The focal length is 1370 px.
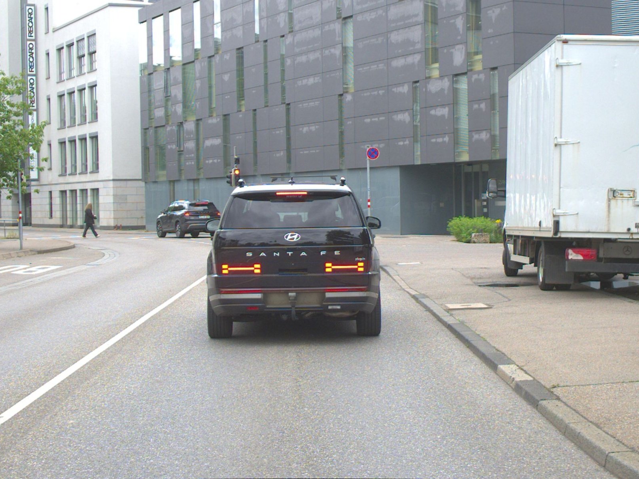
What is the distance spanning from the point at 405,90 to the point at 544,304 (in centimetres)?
3759

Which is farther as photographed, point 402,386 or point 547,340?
point 547,340

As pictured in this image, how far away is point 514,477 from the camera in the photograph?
25.3 ft

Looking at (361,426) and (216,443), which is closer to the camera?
(216,443)

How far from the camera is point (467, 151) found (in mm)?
50598

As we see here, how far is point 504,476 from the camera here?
7643 mm

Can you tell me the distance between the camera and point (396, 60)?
181ft

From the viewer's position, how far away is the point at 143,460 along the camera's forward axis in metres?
8.25

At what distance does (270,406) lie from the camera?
33.3 feet

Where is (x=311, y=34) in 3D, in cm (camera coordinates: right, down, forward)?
(-38, -929, 6253)

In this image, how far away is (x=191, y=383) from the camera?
1154 cm

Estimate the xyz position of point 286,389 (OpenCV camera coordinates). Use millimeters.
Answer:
(-265, 1216, 11148)

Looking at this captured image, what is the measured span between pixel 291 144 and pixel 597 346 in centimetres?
5234

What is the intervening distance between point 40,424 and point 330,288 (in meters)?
4.63

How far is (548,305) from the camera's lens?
17.7 metres

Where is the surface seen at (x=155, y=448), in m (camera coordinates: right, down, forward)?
(-1.02, 1.30, 8.54)

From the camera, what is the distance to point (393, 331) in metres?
14.5

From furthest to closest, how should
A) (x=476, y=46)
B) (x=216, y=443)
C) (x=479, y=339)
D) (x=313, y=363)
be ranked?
(x=476, y=46)
(x=479, y=339)
(x=313, y=363)
(x=216, y=443)

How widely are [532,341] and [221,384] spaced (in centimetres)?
367

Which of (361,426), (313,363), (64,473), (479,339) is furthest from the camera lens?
(479,339)

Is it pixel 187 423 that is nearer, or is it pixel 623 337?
pixel 187 423

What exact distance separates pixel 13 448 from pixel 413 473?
254cm

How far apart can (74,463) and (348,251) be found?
6259 mm
